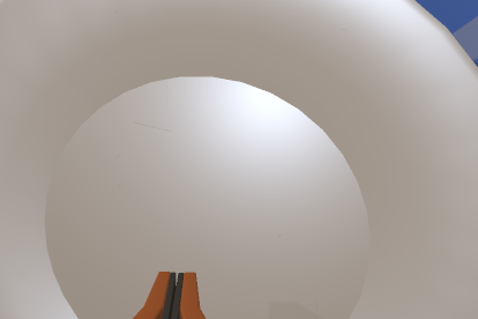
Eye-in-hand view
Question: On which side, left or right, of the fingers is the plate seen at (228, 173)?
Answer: right

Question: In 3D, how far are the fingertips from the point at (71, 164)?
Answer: 7.7 centimetres

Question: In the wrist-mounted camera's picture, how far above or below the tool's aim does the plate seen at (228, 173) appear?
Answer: 3.4 centimetres up

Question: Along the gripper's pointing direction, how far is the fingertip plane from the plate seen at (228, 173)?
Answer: 3.5 centimetres

